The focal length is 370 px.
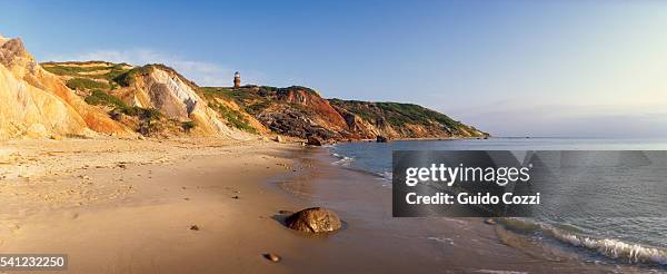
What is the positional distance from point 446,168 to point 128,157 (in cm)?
2426

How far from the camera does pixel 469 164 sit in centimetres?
3755

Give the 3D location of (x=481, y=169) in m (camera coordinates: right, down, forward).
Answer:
(12.11, 2.68, 30.62)

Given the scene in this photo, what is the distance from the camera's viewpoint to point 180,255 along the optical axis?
6602 mm

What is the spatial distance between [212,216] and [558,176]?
25.4 metres

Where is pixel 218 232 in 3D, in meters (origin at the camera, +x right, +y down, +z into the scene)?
(-2.54, 2.10, 8.23)

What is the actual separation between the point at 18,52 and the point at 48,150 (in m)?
18.4

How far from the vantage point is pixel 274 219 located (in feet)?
31.9

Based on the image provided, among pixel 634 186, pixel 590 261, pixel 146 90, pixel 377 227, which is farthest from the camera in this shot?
pixel 146 90

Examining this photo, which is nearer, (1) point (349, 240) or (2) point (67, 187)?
(1) point (349, 240)

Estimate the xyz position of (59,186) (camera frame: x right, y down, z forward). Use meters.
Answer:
(-8.19, 1.48, 11.13)

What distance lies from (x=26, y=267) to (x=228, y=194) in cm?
736

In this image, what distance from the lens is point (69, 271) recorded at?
562 cm

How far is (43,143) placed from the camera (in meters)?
22.0

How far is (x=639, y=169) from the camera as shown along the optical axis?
3181 centimetres

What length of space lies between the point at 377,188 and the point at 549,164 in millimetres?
29871

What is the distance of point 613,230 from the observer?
36.0ft

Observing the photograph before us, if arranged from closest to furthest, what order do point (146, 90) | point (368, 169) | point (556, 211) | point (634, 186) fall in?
1. point (556, 211)
2. point (634, 186)
3. point (368, 169)
4. point (146, 90)

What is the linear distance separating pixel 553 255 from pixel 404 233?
3.26 m

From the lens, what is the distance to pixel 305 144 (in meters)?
70.4

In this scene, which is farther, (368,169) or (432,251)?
(368,169)

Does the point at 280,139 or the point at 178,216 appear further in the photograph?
the point at 280,139

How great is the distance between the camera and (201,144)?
40.0 m
